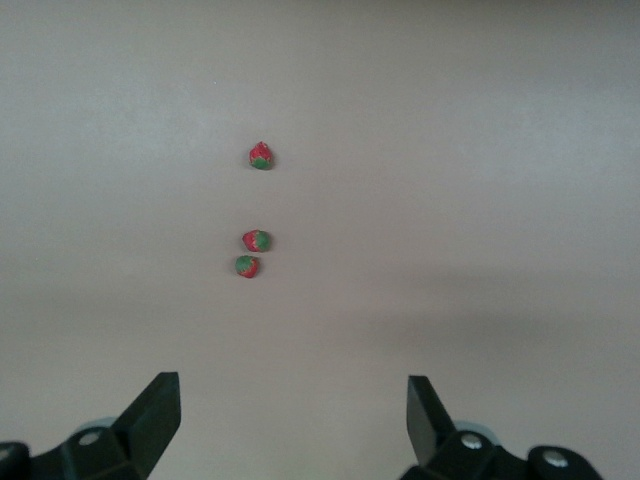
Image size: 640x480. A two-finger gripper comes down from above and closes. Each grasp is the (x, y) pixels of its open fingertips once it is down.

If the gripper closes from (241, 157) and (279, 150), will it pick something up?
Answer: Yes

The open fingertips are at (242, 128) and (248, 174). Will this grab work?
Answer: No

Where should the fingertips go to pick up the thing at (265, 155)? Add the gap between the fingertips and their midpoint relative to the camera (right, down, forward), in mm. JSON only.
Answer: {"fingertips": [[244, 155], [278, 155]], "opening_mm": 48, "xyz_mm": [-87, -123, 550]}

